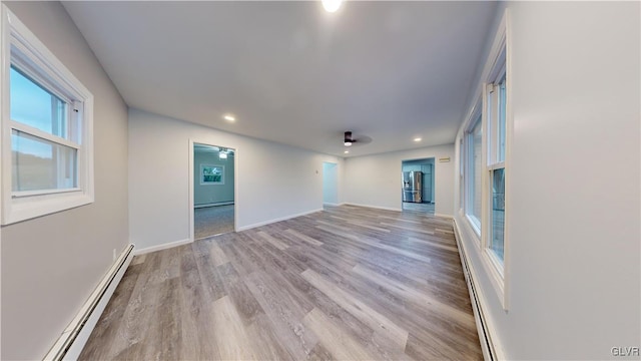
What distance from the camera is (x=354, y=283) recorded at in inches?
76.7

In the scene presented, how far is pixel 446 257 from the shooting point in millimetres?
2570

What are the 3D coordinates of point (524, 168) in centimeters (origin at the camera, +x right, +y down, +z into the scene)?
(92, -5, 78)

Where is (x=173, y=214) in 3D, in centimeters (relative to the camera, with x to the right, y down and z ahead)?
(-256, 59, 301)

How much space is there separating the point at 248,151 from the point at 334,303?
3480 mm

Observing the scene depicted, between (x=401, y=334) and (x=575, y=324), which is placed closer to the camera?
(x=575, y=324)

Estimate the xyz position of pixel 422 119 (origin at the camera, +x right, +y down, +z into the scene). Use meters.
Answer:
(1.79, -1.07, 3.05)

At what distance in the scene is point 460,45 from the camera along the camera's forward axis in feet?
4.66

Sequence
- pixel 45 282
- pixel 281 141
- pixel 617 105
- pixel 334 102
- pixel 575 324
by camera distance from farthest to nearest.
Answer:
pixel 281 141
pixel 334 102
pixel 45 282
pixel 575 324
pixel 617 105

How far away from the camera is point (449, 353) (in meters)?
1.19

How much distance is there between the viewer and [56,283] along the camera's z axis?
1.09 metres

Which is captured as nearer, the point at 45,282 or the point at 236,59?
the point at 45,282

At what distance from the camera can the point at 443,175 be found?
514 centimetres

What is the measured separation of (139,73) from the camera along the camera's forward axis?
5.93ft

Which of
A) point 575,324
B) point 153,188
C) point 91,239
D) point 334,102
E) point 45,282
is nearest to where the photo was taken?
point 575,324

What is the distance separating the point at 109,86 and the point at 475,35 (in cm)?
358

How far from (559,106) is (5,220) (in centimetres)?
229

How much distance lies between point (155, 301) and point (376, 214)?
16.3 feet

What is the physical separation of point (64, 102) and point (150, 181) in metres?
1.68

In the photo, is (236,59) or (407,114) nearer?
(236,59)

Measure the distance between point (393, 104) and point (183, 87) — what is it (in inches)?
105

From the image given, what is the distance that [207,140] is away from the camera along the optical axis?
342 centimetres

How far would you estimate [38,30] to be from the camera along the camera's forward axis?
1.01 m
